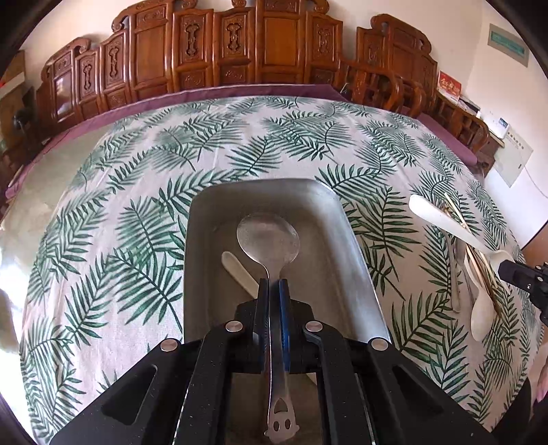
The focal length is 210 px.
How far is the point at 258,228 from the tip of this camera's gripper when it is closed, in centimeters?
4.5

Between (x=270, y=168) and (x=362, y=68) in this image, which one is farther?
(x=362, y=68)

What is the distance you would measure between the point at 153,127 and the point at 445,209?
583 mm

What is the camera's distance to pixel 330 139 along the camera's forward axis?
341 millimetres

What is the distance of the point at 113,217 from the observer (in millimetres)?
213

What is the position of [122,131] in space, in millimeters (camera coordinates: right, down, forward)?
(-354, -237, 355)

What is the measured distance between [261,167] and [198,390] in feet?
0.873

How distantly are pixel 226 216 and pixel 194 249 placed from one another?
59 millimetres

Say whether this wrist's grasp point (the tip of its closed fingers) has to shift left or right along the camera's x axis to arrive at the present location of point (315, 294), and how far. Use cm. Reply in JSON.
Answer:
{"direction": "right", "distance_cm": 3.7}

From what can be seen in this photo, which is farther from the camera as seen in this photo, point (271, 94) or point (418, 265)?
point (271, 94)

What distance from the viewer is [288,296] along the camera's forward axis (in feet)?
0.329

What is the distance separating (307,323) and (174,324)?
12.7 cm

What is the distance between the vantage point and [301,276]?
0.610 feet

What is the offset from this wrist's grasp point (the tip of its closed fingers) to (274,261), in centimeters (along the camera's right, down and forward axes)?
(0.1, -1.6, 0.9)

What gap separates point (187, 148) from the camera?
302 mm

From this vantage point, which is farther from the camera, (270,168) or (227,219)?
(270,168)

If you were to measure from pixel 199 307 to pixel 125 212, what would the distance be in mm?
175

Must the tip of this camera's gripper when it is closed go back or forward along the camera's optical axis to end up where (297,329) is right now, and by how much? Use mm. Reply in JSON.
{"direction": "back", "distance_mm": 50}

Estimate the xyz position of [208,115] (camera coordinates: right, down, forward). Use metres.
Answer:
(-0.137, -0.247, 0.380)

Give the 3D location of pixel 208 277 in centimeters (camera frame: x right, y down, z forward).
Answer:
(-5.6, 3.8, 17.1)

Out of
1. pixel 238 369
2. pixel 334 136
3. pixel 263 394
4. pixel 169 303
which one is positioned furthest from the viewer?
pixel 334 136

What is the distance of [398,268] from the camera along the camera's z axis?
197mm

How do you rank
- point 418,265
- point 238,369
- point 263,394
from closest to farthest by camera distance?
1. point 238,369
2. point 263,394
3. point 418,265

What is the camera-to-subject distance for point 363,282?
0.136 m

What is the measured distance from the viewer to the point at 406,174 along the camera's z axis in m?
0.305

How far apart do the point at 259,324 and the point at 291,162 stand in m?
0.252

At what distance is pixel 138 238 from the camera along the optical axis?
19.9cm
